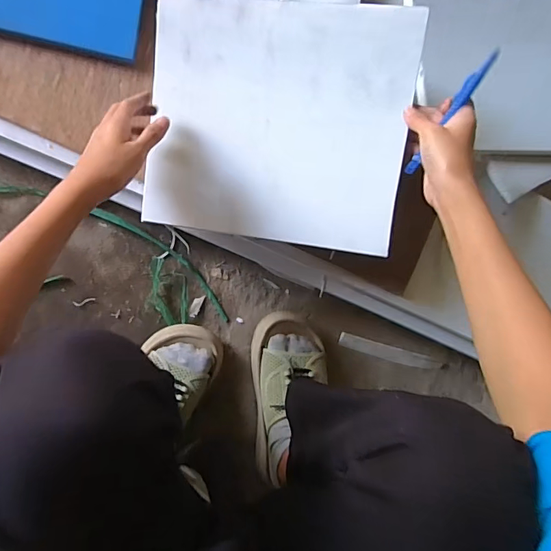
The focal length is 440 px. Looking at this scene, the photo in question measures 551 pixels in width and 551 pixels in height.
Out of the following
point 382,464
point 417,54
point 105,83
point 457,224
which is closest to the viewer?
point 382,464

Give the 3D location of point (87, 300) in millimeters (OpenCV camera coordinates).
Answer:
(-256, 34, 588)

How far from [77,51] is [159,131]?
175 mm

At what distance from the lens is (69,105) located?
0.495 m

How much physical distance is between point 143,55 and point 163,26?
0.040 meters

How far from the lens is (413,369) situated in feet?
2.211

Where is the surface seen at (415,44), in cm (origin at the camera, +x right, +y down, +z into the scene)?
(14.0, -23.2, 45.3)

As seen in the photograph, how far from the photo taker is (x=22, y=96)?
48.5cm

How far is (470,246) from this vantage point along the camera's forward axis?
388 mm

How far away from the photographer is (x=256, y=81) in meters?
0.485

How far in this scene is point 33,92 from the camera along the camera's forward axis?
0.487 meters

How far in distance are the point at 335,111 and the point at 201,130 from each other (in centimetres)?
15.0

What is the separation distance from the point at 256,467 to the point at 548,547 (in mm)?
438

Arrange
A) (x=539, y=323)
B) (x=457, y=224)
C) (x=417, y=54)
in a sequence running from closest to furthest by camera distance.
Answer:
1. (x=539, y=323)
2. (x=457, y=224)
3. (x=417, y=54)

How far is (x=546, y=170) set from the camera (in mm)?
607

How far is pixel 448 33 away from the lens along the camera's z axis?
1.903ft

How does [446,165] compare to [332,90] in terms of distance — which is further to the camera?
[332,90]

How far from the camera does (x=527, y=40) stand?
610 mm

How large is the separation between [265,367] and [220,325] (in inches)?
3.41

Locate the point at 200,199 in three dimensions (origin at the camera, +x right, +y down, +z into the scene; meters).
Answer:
(-0.088, -0.088, 0.508)

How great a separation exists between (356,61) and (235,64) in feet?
0.426

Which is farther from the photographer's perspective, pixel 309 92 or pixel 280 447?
pixel 280 447
